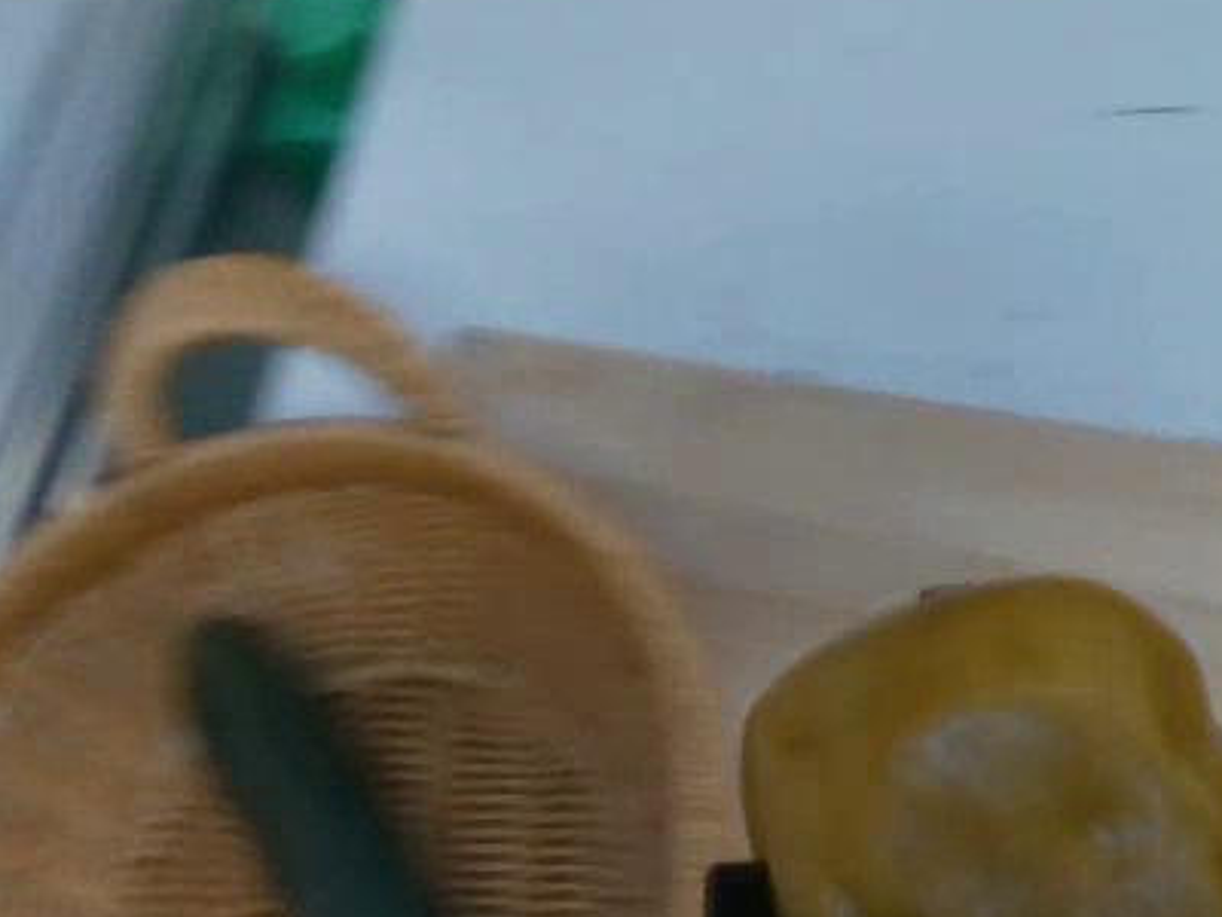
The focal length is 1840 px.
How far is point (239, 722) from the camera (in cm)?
51.4
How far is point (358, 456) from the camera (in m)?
0.506
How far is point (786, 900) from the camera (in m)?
0.163
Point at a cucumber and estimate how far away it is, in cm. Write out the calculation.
Pixel: (294, 768)
Edges: (268, 870), (383, 812)
Span in the image = √((383 - 268)² + (870 - 812)²) = 129 px
Real span ≈ 3.3 cm
Distance from the camera = focal length · real span / span in the image = 1840 · 3.3 / 129 = 47.1 cm
